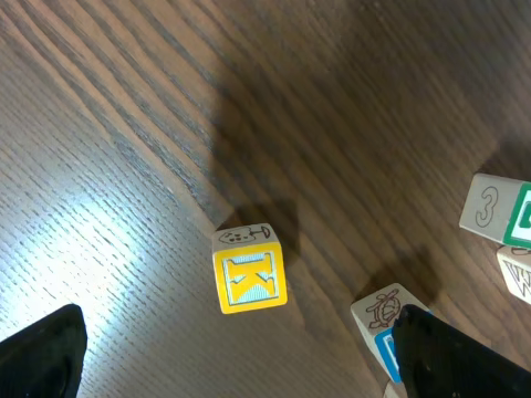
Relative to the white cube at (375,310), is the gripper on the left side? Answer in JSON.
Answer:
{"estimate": true}
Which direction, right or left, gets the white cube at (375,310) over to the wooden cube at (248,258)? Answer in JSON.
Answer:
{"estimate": "left"}
